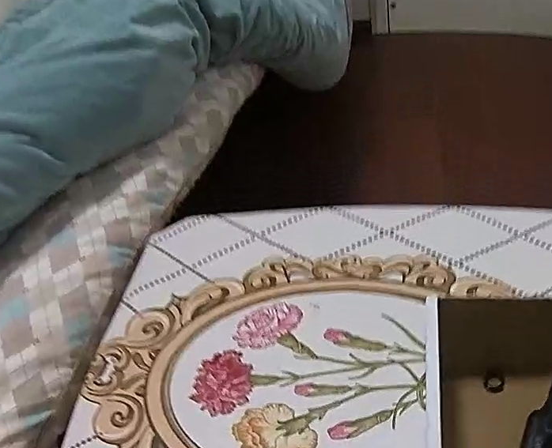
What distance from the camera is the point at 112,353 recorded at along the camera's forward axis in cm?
34.7

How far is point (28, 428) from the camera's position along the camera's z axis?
0.32 metres

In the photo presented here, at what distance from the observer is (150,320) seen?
36.3 centimetres

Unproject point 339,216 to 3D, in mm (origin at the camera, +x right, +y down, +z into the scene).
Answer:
(52, -6, 401)

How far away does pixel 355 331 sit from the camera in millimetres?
308

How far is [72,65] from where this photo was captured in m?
0.45

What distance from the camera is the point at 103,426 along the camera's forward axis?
0.980 ft

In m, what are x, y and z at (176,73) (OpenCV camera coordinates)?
(-0.126, -0.183, 0.563)

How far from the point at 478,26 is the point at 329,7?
118.6 cm

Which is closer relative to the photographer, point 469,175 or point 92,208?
point 92,208

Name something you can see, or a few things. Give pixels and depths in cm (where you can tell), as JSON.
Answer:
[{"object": "teal quilt", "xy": [39, 111], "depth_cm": 42.2}, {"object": "white cardboard box", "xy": [434, 427], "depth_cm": 17.4}, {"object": "checked pillow", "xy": [39, 324], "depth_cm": 37.2}, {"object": "small dark ring", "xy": [493, 381]}]

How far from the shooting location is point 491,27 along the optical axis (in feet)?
6.36

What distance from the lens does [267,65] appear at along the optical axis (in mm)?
887

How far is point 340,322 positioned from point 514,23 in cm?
211.2

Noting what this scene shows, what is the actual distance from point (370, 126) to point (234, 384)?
1.20 metres

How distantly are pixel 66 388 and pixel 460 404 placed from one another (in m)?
0.31

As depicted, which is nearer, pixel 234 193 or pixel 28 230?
pixel 28 230

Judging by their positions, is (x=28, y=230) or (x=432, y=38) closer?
(x=28, y=230)
